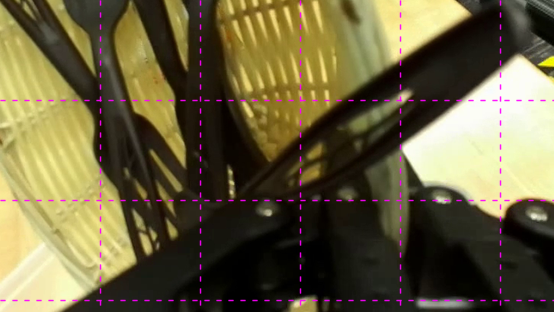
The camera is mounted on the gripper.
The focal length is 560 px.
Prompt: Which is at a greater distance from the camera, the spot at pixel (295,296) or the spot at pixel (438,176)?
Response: The spot at pixel (438,176)

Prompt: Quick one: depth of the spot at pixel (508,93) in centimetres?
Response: 45.7 centimetres

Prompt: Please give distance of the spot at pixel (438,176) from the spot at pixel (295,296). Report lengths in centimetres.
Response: 31.6 centimetres

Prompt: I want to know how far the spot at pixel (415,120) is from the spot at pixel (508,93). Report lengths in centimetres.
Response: 38.6 centimetres

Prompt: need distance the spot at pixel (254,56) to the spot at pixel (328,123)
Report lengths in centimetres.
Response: 7.9 centimetres

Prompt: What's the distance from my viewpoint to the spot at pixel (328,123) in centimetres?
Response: 11.8 centimetres

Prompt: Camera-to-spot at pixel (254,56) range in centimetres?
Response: 19.0 centimetres

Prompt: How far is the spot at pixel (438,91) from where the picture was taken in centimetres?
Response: 10.5 centimetres

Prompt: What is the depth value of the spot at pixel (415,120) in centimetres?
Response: 10.9 centimetres

